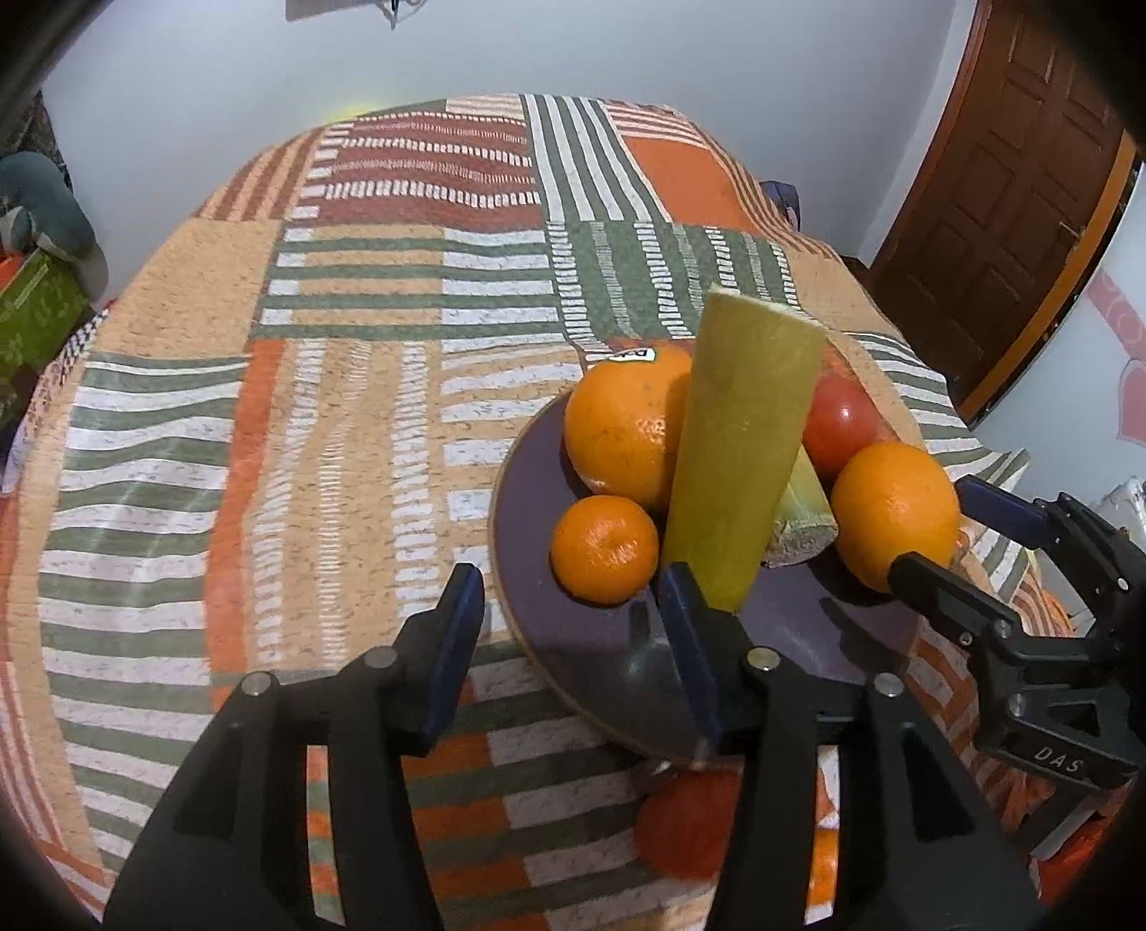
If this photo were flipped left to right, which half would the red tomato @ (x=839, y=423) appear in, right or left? left
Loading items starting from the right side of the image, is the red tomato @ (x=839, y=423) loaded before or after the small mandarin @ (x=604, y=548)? before
